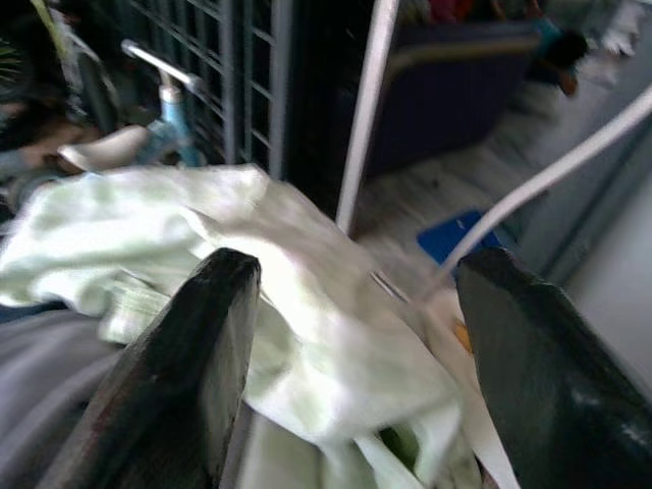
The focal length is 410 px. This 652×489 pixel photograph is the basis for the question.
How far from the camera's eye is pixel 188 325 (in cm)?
6.6

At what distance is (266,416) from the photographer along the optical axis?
0.508 feet

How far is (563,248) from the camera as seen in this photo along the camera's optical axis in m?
0.590

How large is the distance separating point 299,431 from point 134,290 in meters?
0.098

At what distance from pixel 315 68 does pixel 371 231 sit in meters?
0.489

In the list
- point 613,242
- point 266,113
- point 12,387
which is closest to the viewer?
point 12,387

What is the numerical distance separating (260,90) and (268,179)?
0.877 metres

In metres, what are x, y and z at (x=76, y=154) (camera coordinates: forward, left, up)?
(0.986, 0.601, 0.200)

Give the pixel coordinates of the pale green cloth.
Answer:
(205, 246)

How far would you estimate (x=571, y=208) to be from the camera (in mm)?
553

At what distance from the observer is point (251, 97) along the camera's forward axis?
1062 mm

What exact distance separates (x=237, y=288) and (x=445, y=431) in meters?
0.107

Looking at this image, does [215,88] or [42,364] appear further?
[215,88]

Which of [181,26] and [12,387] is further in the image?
[181,26]

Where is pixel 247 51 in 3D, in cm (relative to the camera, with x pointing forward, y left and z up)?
(100.0, 19.5, 45.3)

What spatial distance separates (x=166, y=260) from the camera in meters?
0.200

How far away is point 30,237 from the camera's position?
20.6cm

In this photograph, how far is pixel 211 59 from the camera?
111.3 cm
